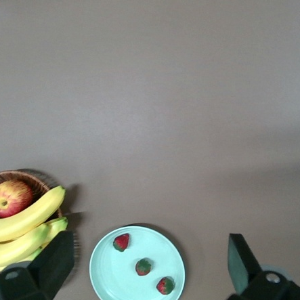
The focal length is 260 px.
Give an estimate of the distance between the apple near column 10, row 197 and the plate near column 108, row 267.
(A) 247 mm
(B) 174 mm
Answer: (A)
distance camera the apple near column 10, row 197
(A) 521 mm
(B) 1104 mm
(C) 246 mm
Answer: (A)
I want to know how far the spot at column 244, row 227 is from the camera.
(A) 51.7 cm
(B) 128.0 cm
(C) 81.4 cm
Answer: (A)
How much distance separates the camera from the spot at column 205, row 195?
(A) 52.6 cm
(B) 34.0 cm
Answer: (A)
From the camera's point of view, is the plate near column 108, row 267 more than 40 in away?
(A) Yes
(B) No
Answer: (B)
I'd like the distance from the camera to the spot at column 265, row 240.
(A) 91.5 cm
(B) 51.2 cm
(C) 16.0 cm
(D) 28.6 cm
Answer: (B)
